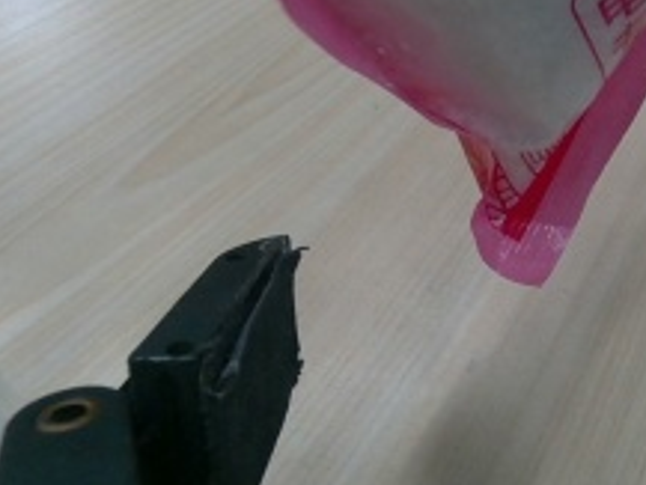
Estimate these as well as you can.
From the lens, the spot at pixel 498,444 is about 0.142 meters away.
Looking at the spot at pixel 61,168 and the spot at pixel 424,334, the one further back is the spot at pixel 61,168.
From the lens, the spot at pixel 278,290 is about 0.092 meters away.
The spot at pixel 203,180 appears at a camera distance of 0.216 meters.
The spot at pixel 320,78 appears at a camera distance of 0.246 meters.
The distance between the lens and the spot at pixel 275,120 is 0.233 meters.
